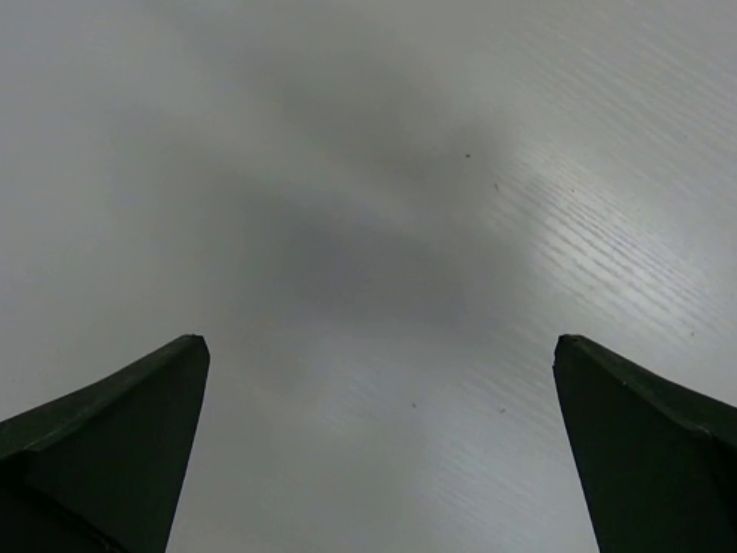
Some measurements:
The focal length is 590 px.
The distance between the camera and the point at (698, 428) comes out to 3.3 inches.
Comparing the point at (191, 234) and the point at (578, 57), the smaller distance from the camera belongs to the point at (578, 57).
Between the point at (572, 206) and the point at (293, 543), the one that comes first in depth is the point at (572, 206).
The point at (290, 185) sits 10.5 inches from the camera.
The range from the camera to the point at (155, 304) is 11.3 inches.
